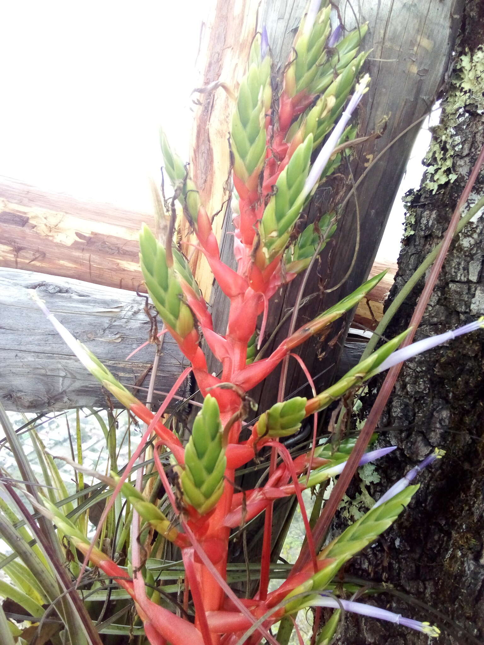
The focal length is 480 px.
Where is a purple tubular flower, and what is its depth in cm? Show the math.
Location: (375, 613)
Opposite edges: (312, 600), (439, 631)
Size in the image = √((439 - 312)² + (631 - 600)²) = 131 px
Real size ≈ 5.9 cm
Depth = focal length · real size / size in the image = 480 · 5.9 / 131 = 21.6 cm
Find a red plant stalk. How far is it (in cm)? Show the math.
Location: (248, 298)
Opposite edges: (194, 641), (312, 0)
Size in the image = √((312 - 194)² + (641 - 0)²) = 652 px
Real size ≈ 32.6 cm
Depth = focal length · real size / size in the image = 480 · 32.6 / 652 = 24.0 cm
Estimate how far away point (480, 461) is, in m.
0.327
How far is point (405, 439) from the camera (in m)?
0.367
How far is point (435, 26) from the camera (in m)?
0.348
